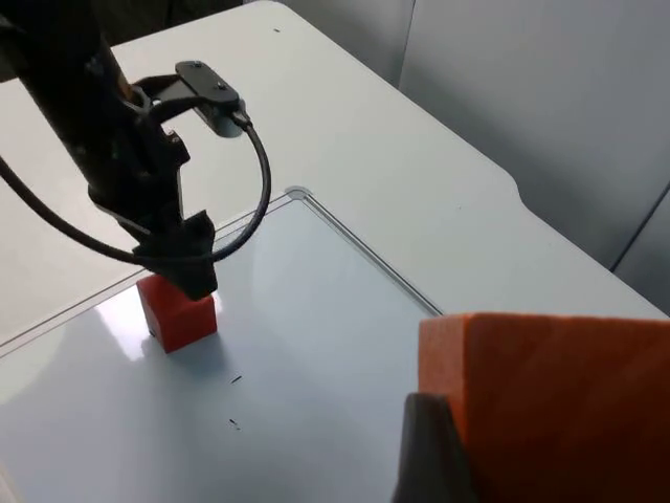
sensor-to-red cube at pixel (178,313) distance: 53.2cm
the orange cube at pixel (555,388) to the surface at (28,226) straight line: 63.8cm
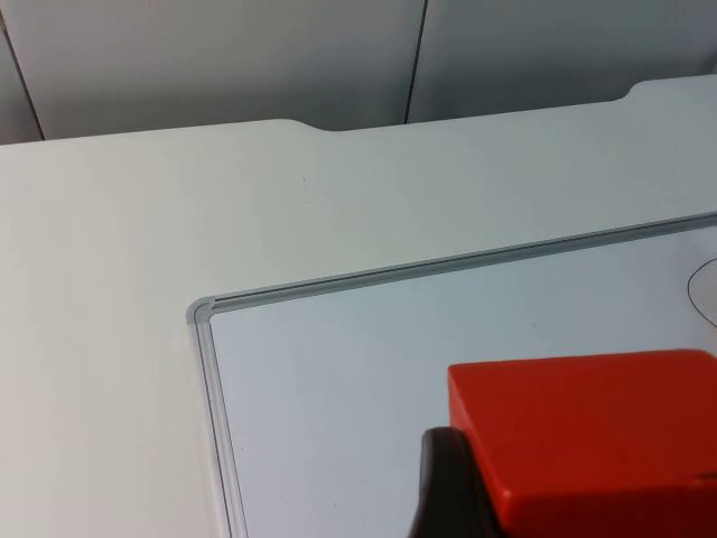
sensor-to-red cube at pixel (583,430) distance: 10.7cm
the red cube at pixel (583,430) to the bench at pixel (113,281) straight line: 51.1cm
